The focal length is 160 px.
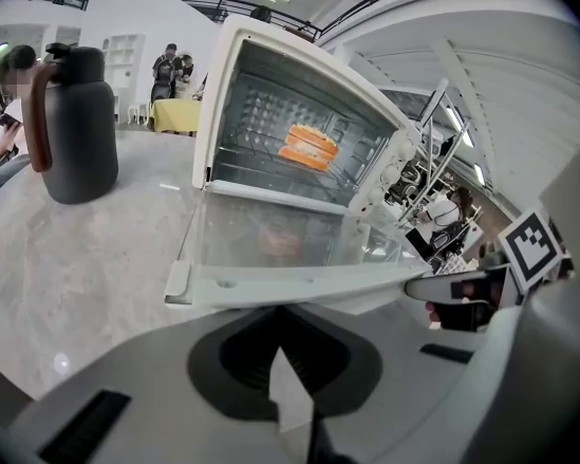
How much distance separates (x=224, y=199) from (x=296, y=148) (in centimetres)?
16.8

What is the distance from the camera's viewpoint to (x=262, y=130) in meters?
0.40

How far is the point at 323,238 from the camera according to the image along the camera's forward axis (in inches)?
11.85

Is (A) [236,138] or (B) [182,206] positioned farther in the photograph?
(A) [236,138]

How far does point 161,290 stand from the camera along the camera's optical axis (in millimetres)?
125

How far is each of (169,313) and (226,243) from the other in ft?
0.36

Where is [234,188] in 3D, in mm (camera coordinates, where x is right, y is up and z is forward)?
(-95, 74, 255)

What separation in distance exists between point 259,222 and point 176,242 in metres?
0.13

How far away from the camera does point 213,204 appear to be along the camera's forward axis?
0.814 feet

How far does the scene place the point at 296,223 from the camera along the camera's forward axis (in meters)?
0.30

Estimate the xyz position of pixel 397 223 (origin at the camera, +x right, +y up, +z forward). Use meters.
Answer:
(1.206, 0.083, 1.616)

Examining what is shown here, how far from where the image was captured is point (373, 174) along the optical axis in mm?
321

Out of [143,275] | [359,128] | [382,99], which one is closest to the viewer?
[143,275]

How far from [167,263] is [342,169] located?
1.394 ft

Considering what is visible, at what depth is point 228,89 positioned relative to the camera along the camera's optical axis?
158 millimetres

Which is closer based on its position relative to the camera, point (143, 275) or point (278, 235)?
point (143, 275)

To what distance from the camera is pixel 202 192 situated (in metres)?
0.26

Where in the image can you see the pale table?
[75, 262]
